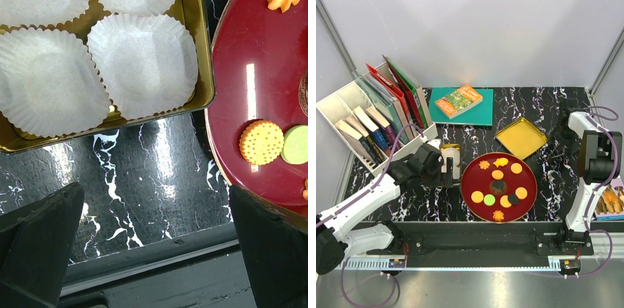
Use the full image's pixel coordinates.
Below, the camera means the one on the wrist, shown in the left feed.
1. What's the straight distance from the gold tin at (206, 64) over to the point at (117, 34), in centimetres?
About 7.6 centimetres, straight-line.
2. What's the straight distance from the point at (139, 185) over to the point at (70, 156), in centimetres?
About 7.5 centimetres, straight-line.
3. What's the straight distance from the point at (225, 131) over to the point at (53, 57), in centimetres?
About 17.5 centimetres, straight-line.
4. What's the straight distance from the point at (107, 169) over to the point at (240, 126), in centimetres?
About 14.5 centimetres, straight-line.
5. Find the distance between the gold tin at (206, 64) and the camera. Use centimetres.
20.0 centimetres or so.
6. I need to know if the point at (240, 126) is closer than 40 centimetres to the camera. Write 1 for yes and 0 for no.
1
